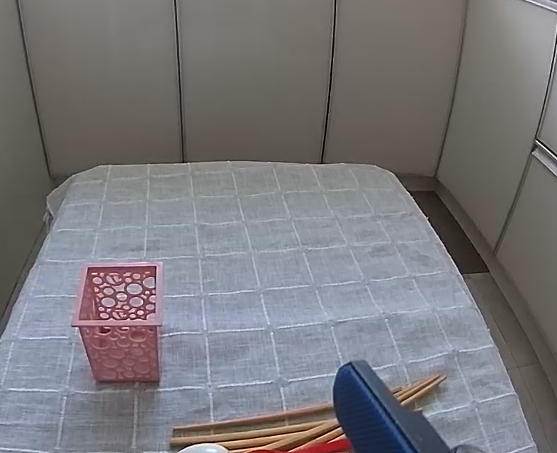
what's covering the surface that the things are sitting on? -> it's covered with a greyish cloth that has a pattern of white lines forming squares.
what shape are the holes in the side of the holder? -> the holes are round, in a mix of sizes.
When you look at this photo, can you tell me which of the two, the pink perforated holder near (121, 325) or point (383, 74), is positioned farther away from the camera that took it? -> point (383, 74)
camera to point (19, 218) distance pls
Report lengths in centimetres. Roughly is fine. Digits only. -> 91
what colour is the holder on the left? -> it's pink.
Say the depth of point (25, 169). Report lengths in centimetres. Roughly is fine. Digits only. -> 94
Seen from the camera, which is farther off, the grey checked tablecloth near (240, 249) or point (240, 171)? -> point (240, 171)
